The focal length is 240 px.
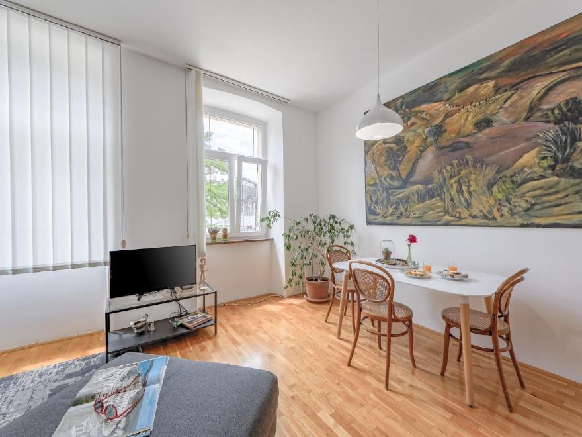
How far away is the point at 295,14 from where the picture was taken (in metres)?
2.05

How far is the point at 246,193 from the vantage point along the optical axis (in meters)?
3.75

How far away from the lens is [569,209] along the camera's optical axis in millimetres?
1684

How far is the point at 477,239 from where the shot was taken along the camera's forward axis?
7.09 ft

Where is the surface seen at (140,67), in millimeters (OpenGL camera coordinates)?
(-1618, 1630, -2591)

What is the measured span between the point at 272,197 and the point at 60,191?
2456mm

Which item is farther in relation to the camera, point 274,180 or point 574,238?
point 274,180

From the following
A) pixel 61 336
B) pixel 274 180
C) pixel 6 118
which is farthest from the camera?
pixel 274 180

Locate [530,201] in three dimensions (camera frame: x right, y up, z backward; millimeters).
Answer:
(1913, 135, -1850)

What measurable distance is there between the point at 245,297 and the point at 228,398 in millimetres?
2621

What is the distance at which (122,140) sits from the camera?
8.16ft

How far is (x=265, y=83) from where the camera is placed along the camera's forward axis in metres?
3.13

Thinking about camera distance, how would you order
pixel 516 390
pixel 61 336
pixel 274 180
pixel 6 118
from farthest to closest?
pixel 274 180, pixel 61 336, pixel 6 118, pixel 516 390

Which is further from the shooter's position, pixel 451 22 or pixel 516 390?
pixel 451 22

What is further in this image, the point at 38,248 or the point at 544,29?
the point at 38,248

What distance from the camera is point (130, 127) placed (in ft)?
8.33

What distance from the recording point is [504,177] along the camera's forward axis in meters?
1.97

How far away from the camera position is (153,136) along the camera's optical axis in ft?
8.69

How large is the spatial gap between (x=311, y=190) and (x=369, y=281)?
2355 millimetres

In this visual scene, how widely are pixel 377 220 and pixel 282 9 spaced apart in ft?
7.77

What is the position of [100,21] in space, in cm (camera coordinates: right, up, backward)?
(-171, 177, -217)

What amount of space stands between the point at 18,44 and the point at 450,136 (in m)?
3.94

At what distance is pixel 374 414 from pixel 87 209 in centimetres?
292
